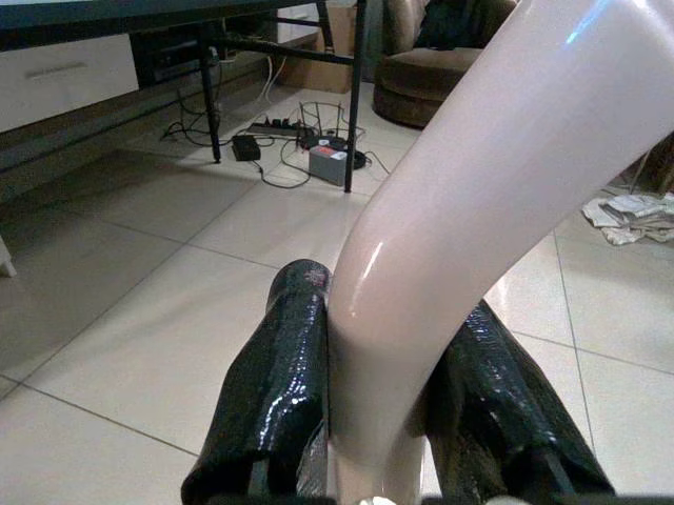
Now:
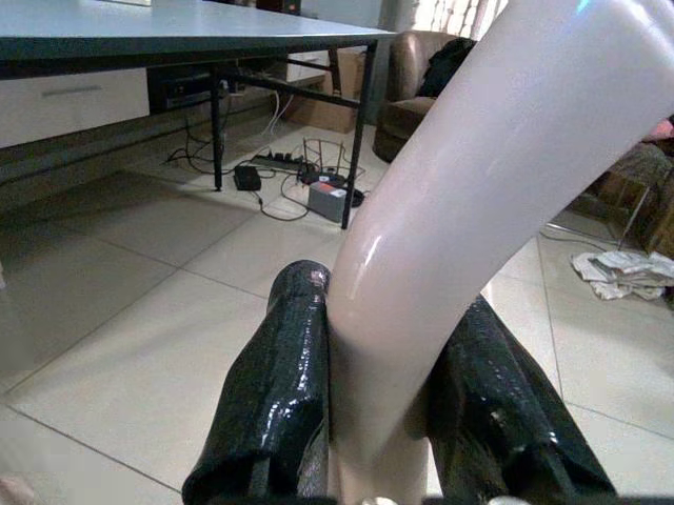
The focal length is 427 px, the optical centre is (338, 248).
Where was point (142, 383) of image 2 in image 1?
[158, 358]
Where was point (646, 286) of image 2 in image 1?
[659, 228]
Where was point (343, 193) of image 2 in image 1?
[344, 155]
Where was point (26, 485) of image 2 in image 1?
[59, 459]
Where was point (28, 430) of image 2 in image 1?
[55, 409]
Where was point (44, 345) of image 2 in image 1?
[60, 328]
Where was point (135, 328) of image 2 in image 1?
[146, 305]
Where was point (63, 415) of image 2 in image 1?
[86, 392]
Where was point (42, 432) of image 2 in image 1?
[68, 410]
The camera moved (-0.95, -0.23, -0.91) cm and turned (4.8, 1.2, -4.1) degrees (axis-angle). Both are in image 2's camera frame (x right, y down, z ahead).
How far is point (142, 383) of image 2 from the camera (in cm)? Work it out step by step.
Match in image 1: (158, 358)
Lens distortion: small
Without the rotation = (158, 358) rotated by (-4.8, -1.2, 4.1) degrees = (134, 384)
Parallax in x = 134 - 142 = -8 px, too small to triangulate
Depth ~ 82.1 cm
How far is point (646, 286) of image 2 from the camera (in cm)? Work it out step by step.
Match in image 1: (659, 228)
Lens distortion: small
Without the rotation = (659, 228) rotated by (-4.8, -1.2, 4.1) degrees = (645, 286)
Parallax in x = 645 - 646 = -1 px, too small to triangulate
Depth ~ 131.7 cm
